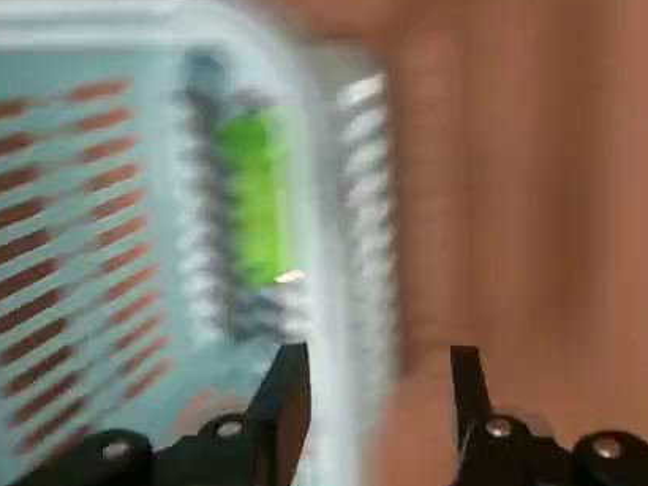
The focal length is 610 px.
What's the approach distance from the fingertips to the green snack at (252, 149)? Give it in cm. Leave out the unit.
24.0
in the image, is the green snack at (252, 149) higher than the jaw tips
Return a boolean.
True
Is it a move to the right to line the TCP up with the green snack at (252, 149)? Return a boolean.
False
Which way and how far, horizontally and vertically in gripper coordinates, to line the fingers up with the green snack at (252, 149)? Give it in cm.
left: 9.6, up: 3.3
